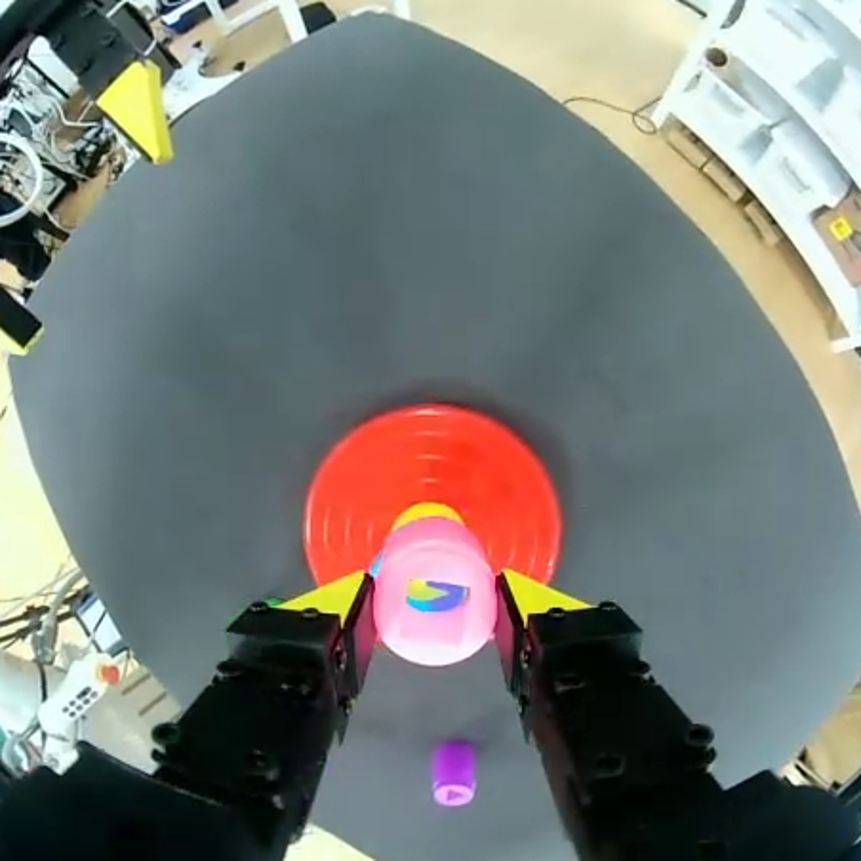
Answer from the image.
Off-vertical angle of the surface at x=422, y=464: 85°
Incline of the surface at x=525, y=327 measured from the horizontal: 0°
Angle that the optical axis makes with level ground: 86°
